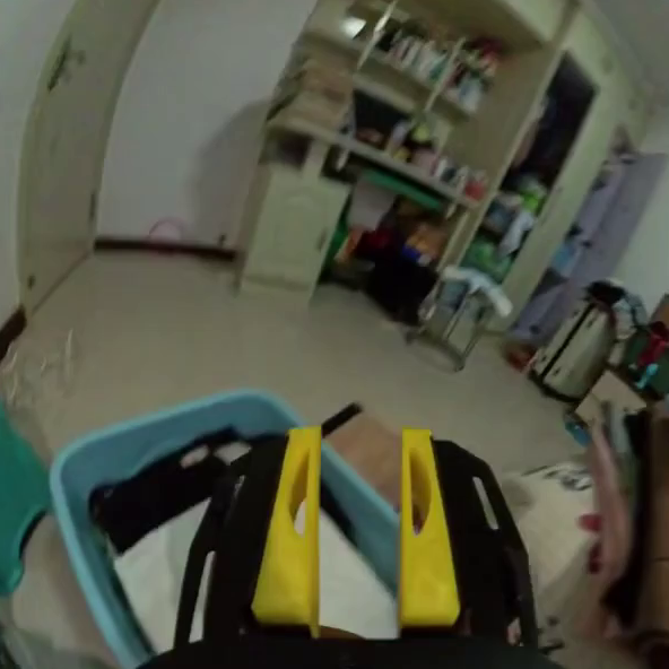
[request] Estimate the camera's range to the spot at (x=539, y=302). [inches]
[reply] 95.6
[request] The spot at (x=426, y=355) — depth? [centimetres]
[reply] 174.0
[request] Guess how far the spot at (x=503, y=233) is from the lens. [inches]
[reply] 72.9
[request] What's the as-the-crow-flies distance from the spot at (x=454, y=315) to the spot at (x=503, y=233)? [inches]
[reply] 25.0
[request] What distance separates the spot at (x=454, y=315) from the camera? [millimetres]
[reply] 1972
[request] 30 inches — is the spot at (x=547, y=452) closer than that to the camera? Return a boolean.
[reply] False
